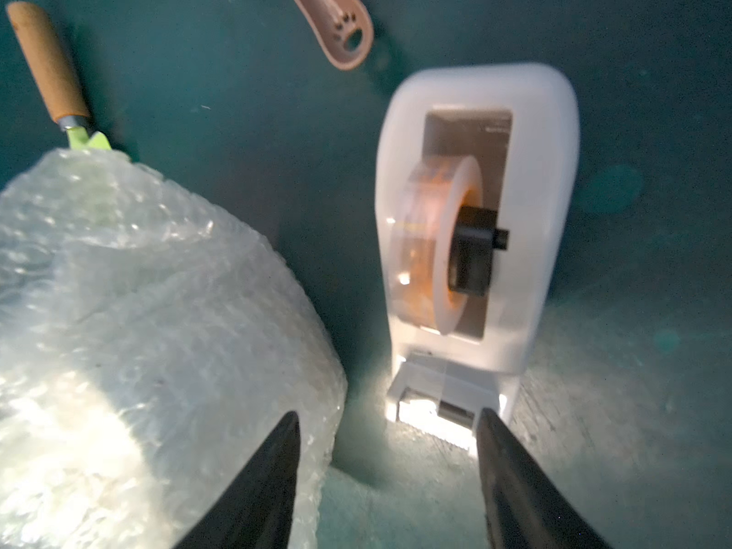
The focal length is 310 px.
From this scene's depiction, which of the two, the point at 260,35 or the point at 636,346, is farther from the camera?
the point at 260,35

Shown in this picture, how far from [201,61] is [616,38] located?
207mm

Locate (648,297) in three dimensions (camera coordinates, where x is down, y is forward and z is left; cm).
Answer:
(0.7, 10.5, -10.0)

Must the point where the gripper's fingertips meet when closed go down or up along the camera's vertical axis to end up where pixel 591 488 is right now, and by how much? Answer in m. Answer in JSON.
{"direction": "down", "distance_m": 0.034}

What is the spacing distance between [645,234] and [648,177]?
0.018m

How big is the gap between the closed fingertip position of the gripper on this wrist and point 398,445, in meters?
0.081

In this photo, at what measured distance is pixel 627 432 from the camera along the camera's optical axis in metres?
0.115

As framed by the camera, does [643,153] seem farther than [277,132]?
No

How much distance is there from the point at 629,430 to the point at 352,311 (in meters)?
0.125

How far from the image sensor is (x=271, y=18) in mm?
156

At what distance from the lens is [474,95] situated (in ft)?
0.259

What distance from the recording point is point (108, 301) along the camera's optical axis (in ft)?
0.347

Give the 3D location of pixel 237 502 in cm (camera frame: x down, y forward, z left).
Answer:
(4.8, 7.2, 2.9)

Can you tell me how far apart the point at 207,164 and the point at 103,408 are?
0.147m

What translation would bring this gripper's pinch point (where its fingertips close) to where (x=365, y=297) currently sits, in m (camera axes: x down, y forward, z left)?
(-0.037, 0.064, 0.005)

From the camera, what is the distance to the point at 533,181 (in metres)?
0.077

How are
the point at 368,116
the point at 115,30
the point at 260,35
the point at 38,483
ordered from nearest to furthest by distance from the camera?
the point at 38,483, the point at 368,116, the point at 260,35, the point at 115,30

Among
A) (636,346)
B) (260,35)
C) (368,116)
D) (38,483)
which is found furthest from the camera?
(260,35)

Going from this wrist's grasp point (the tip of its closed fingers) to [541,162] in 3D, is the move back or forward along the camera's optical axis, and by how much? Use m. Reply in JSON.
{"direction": "back", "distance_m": 0.022}

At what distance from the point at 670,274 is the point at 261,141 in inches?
7.53

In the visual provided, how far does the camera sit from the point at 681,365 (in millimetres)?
104

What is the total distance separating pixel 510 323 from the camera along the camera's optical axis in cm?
9.2

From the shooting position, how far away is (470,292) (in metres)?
0.090

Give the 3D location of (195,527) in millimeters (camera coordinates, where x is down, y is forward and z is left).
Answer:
(50, 69, 36)

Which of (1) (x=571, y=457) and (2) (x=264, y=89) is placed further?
(2) (x=264, y=89)

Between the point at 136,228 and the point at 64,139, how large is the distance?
0.271 metres

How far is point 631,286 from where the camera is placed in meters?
0.106
